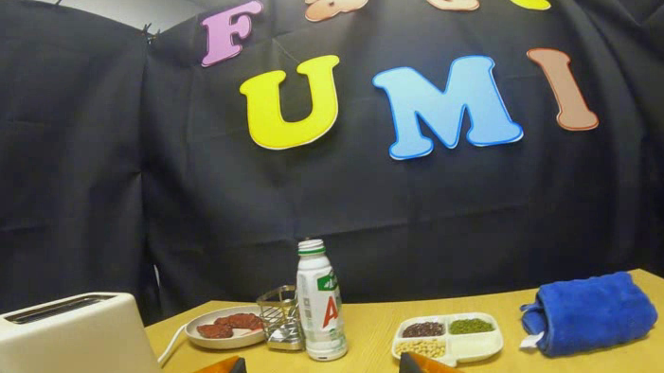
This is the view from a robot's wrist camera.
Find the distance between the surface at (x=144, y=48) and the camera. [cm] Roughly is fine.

97 cm

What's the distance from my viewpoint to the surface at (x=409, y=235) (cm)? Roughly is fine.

68 cm

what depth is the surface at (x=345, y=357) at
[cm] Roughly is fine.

37 cm

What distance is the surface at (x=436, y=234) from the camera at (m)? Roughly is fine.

0.67 m

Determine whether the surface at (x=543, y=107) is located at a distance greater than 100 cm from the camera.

No

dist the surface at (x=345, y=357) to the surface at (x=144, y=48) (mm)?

1392 mm

